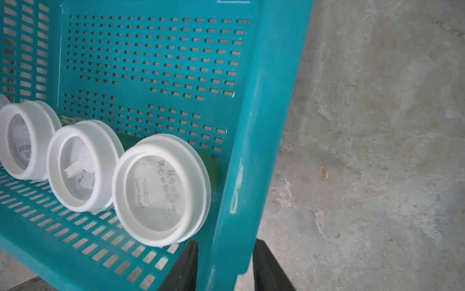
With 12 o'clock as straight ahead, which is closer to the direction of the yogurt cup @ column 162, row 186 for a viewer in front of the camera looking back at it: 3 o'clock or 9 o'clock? 3 o'clock
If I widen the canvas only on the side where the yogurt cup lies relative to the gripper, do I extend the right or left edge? left
